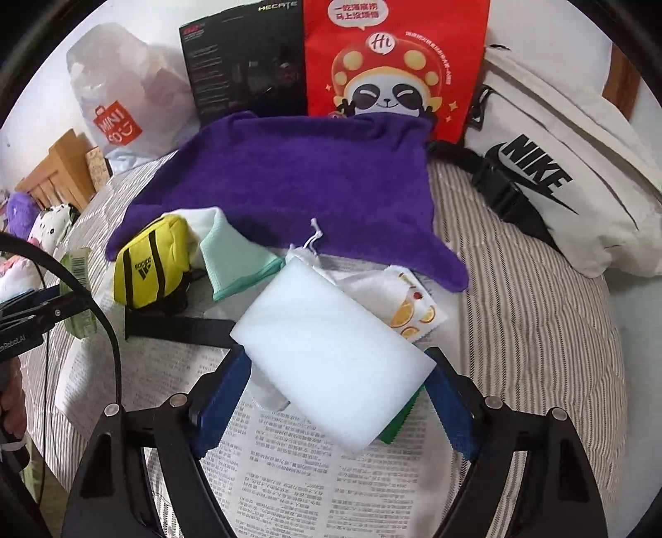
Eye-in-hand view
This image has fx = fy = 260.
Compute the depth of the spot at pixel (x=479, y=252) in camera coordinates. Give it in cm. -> About 22.4 cm
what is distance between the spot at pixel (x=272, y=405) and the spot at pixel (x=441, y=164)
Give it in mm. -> About 349 mm
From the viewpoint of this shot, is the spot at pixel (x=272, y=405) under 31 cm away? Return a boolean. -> True
